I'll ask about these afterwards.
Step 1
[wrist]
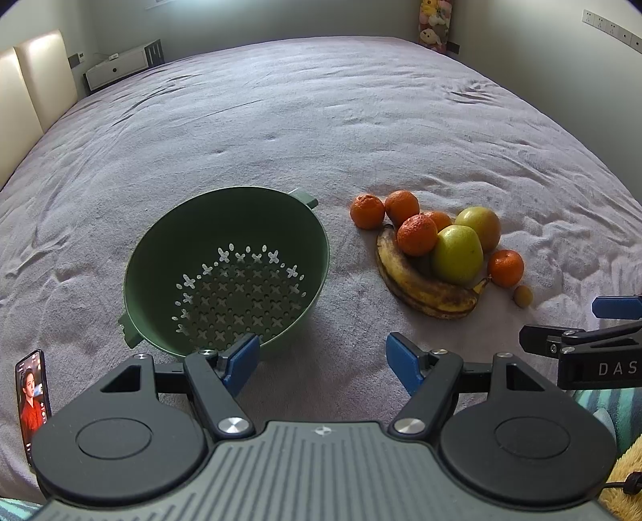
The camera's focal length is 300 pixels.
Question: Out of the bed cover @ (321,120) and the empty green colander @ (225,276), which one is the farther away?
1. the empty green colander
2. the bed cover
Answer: 2.

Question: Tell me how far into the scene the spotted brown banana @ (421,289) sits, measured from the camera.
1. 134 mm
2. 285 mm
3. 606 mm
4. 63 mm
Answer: 2.

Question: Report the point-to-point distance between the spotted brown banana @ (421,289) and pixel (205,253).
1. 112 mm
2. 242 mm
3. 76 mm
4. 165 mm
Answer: 2.

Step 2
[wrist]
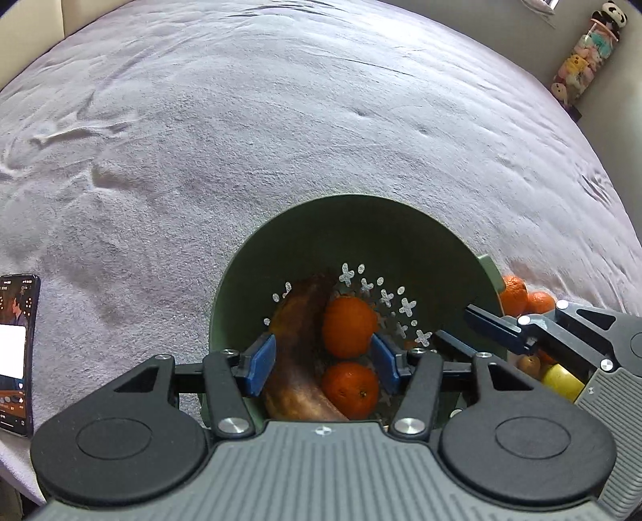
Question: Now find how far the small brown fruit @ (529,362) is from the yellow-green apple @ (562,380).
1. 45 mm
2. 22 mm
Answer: 1.

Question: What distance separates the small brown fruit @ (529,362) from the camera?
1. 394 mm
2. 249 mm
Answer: 2.

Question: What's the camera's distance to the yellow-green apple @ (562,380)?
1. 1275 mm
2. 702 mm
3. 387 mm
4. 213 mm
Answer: 4.

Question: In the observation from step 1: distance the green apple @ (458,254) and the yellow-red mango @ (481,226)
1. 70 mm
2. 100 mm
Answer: 1.

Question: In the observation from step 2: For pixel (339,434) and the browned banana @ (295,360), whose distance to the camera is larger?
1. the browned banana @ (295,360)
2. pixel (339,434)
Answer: 1.

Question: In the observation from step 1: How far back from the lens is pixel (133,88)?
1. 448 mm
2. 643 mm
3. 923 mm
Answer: 3.

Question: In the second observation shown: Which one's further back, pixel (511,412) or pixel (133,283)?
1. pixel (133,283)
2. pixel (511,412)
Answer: 1.

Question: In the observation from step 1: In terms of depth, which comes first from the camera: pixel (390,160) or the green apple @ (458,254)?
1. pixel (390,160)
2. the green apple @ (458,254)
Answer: 2.

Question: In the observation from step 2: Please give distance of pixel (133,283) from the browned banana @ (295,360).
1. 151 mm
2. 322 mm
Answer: 1.

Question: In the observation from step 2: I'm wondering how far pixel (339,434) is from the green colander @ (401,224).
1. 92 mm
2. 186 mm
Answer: 2.

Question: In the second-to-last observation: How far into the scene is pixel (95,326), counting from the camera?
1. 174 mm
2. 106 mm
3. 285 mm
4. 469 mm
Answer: 3.

